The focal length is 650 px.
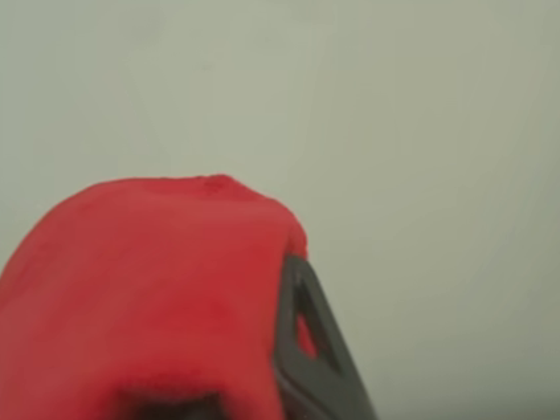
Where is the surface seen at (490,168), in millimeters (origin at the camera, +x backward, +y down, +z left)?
(-621, -39, -204)

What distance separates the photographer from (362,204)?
59.1 cm

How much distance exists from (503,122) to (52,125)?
0.400m

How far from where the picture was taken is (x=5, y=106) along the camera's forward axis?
46.7 centimetres

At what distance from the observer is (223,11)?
49.0 cm

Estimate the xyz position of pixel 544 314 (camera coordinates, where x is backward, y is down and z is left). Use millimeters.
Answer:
(-723, 121, -306)

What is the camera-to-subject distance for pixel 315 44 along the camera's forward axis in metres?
0.522

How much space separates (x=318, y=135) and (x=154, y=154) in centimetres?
13.9

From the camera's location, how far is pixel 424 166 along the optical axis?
23.47 inches

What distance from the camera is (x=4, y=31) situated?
1.473 ft

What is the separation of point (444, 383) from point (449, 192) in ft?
0.769

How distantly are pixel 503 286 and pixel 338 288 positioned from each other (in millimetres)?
199

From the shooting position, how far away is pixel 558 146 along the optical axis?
636 millimetres

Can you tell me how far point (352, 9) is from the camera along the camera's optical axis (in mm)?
520

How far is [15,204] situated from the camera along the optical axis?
1.623ft

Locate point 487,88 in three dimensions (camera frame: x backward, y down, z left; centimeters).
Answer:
(-58.5, -11.0, -18.8)
